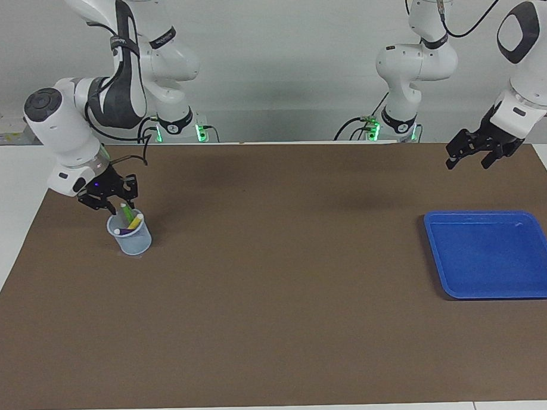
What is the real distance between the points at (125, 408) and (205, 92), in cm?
143.0
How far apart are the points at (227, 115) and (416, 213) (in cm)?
120.9
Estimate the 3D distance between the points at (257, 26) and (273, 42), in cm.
9.6
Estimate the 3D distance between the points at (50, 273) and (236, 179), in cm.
56.5
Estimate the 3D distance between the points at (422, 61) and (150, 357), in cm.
111.0
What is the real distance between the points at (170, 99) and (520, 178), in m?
1.17
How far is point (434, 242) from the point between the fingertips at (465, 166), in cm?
25.6
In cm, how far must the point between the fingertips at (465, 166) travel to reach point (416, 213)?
27.9
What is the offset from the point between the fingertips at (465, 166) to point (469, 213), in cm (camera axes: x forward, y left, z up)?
22.9, -12.0, -10.6
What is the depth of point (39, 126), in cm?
64.4
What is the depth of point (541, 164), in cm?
121.8
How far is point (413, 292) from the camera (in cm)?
94.2
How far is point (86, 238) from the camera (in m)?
1.02
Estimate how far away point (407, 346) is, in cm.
86.4
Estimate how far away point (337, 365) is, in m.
0.84
